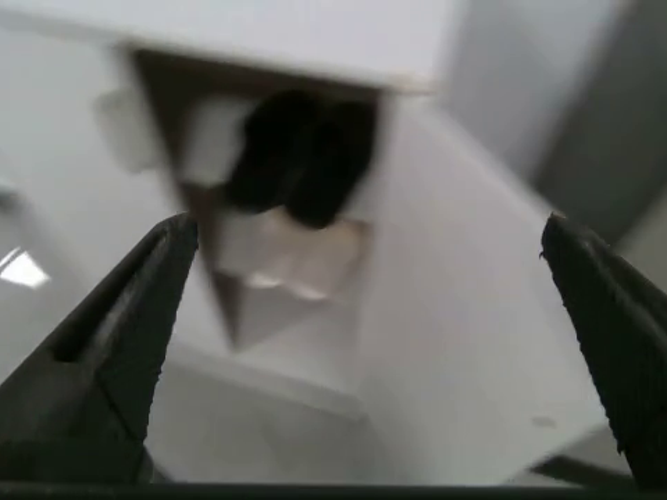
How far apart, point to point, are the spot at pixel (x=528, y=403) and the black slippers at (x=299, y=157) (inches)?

About 15.4 inches

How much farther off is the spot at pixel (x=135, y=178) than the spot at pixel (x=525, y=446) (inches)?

About 5.6 inches

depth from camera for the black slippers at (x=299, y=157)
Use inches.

About 23.6 inches

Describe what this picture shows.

A blurry view between two dark gripper fingers shows an open white cabinet with a pair of black items that look like slippers or shoes inside, along with some pale items.

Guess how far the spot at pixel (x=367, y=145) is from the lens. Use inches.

About 23.7 inches

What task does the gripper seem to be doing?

Possibly putting away or taking out footwear

